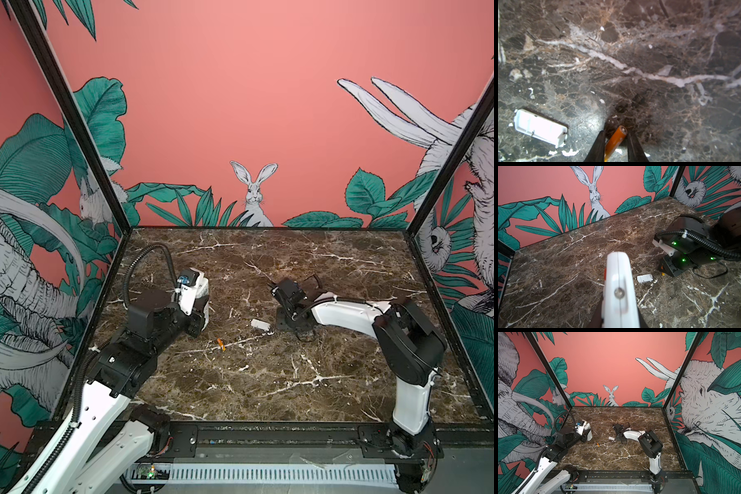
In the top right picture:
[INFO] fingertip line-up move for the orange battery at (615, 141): right: 0.0 inches, down: 0.1 inches
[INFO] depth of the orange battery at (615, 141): 3.6 inches
